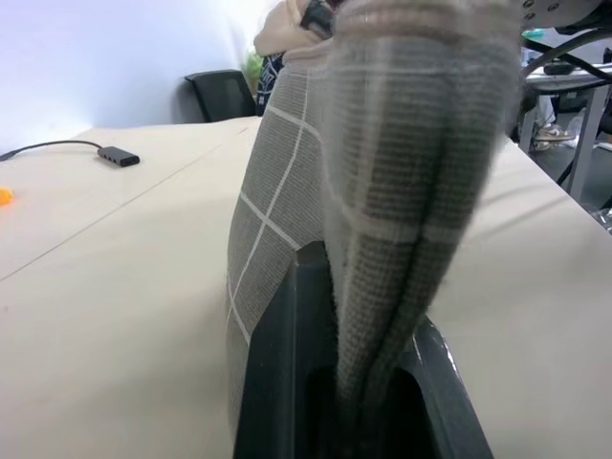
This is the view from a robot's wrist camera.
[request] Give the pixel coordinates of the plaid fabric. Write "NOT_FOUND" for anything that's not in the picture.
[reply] (382, 191)
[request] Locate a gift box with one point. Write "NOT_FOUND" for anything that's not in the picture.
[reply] NOT_FOUND
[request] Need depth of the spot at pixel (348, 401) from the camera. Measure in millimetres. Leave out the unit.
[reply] 61
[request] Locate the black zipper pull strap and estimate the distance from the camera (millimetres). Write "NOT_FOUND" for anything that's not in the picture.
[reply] NOT_FOUND
